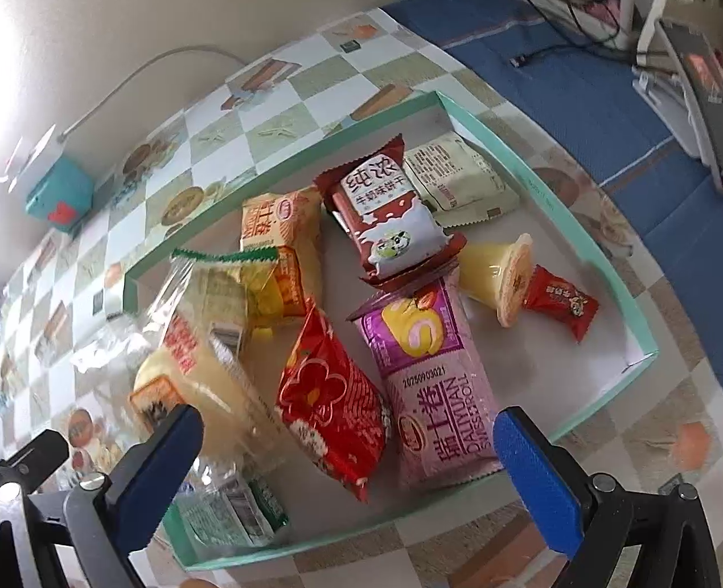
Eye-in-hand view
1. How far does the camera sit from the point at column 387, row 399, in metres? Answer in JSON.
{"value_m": 0.157}
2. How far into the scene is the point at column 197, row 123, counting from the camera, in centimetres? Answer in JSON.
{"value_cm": 35.0}
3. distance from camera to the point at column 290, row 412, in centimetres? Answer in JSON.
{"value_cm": 13.2}
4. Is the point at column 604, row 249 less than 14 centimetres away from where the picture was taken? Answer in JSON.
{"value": false}
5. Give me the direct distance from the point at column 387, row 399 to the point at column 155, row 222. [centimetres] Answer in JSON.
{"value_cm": 28.4}
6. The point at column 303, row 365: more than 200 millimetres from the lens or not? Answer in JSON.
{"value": false}
